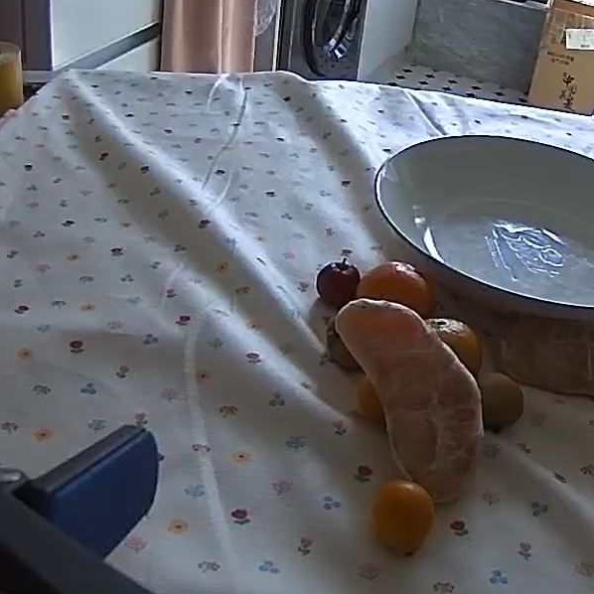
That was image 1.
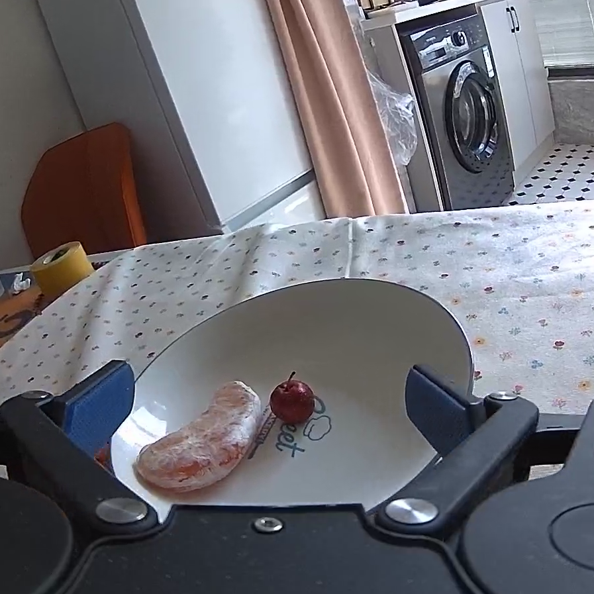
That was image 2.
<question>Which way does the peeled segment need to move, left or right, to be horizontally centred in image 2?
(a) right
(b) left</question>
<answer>a</answer>
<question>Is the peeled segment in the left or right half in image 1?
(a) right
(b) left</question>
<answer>a</answer>
